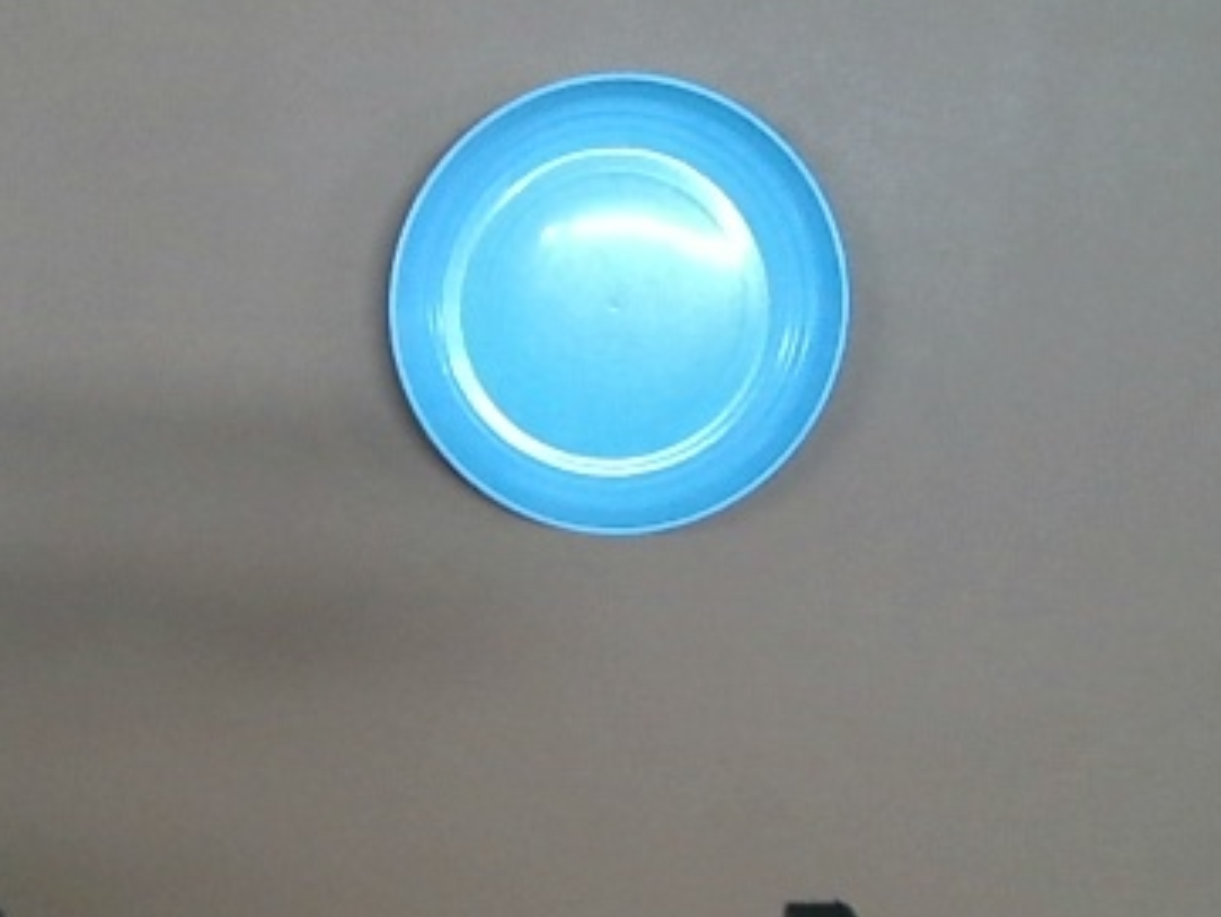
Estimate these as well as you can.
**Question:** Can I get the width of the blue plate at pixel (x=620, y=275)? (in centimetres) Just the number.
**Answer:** 19.7

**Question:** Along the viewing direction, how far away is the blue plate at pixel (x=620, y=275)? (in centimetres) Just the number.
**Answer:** 57.9

